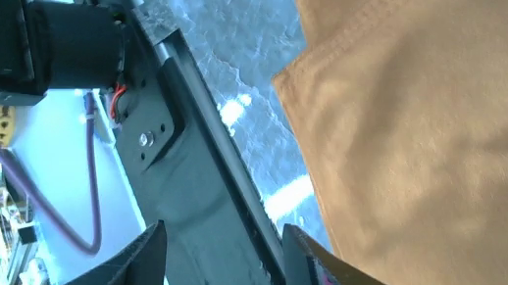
From fingertips to the cloth at x=413, y=94, what's the distance (cm)? Round it. Spell it out. Nine centimetres
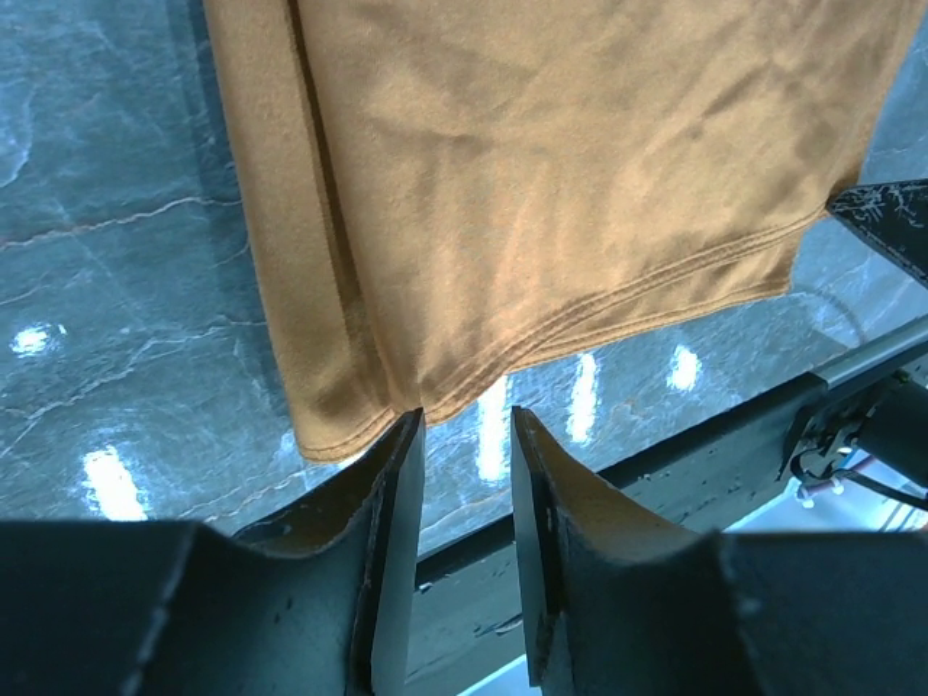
From fingertips to the cloth at x=490, y=187, what's the distance (cm)? Round it. Spell it out. Six centimetres
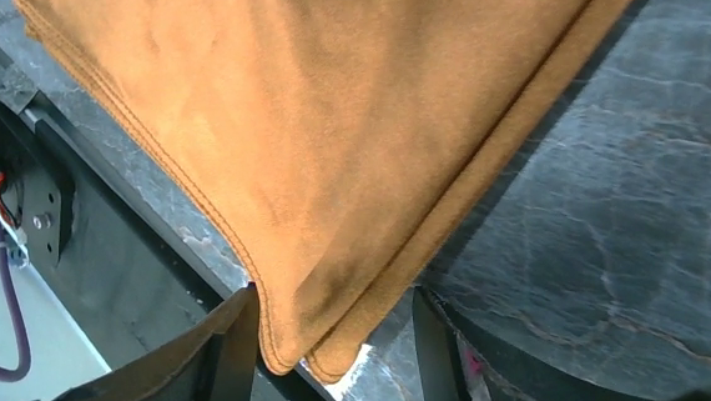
From fingertips to the cloth at x=336, y=88, what's the distance (cm)? Round it. Spell it out. Six centimetres
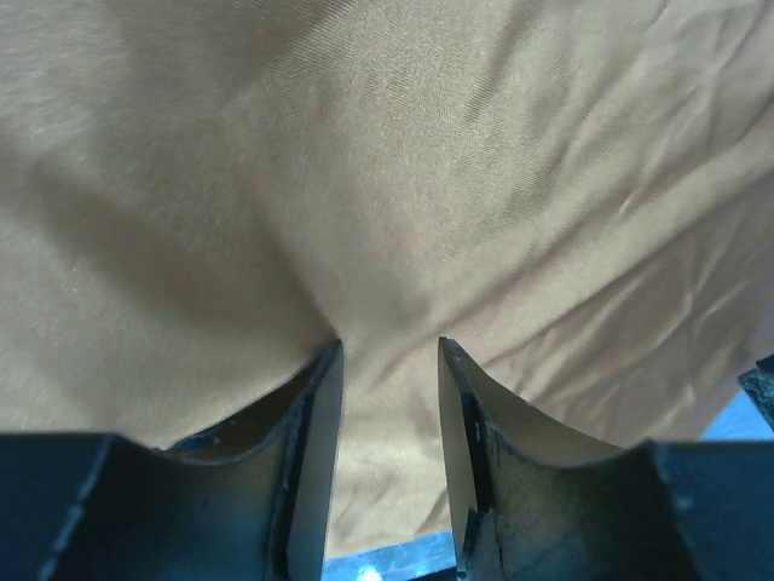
From fingertips to the cloth at x=246, y=182, what's the distance (cm)? Round it. Spell it out. Seven centimetres
